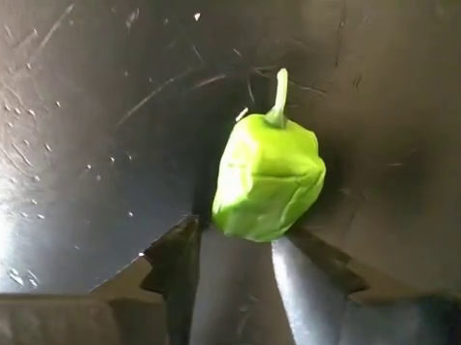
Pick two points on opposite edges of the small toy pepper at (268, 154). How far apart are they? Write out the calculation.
Physical span ≈ 2.6 cm
Opposite edges: (226, 145), (325, 168)
Span in pixels = sqrt((325 - 226)^2 + (168 - 145)^2) = 102 px
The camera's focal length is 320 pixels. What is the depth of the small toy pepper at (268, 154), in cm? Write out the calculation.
Distance from the camera = focal length * physical span / span in pixels = 320 * 2.6 / 102 = 8.2 cm
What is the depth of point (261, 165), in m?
0.08
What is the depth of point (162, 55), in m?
0.10
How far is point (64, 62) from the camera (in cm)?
10.4
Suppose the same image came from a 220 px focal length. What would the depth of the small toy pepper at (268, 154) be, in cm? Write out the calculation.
Distance from the camera = focal length * physical span / span in pixels = 220 * 2.6 / 102 = 5.6 cm
